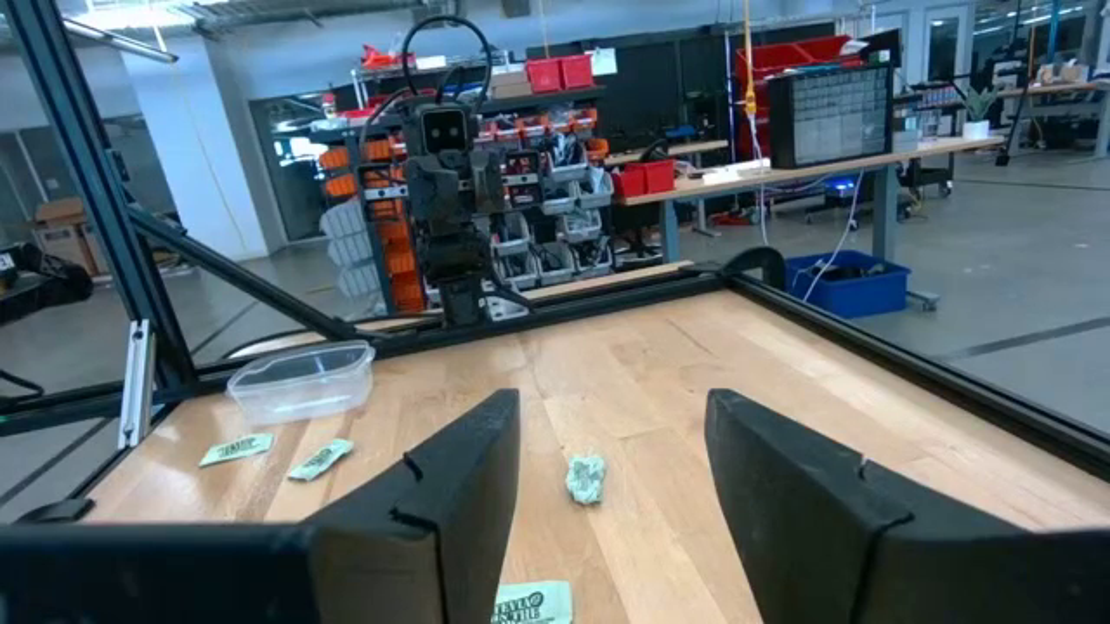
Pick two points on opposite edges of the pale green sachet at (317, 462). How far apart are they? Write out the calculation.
Real size: about 5.4 cm
Endpoints: (295, 479), (347, 442)
Apparent size = sqrt((347 - 295)^2 + (479 - 442)^2) = 64 px
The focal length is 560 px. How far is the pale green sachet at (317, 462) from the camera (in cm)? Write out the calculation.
Distance from the camera = focal length * real size / apparent size = 560 * 5.4 / 64 = 47.2 cm
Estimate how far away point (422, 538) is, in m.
0.06
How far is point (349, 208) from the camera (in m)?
2.56
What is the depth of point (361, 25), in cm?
478.8
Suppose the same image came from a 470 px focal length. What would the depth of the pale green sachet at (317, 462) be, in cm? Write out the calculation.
Distance from the camera = focal length * real size / apparent size = 470 * 5.4 / 64 = 39.7 cm
